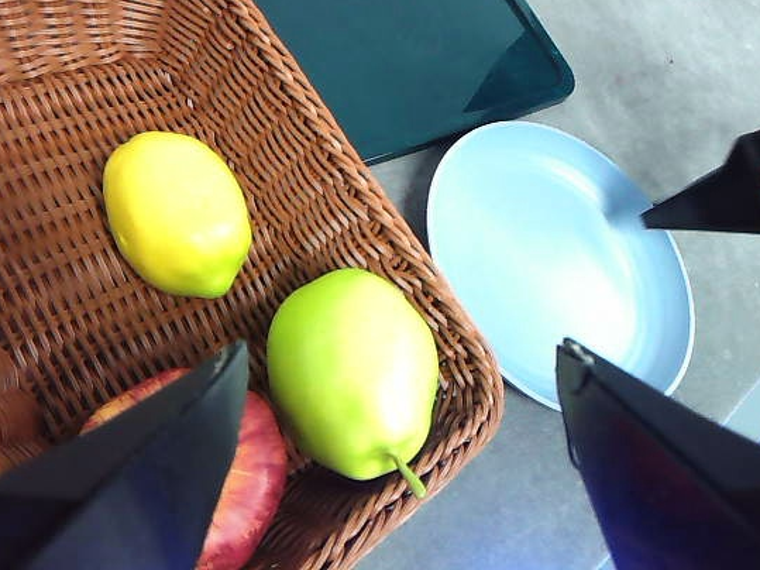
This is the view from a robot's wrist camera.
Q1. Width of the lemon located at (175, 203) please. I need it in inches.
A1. Around 2.2 in, I'd say.

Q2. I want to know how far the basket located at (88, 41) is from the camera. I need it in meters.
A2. Estimated at 0.321 m.

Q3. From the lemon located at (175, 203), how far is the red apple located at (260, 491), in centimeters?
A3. Looks like 22.0 cm.

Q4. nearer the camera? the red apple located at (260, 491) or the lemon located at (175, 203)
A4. The red apple.

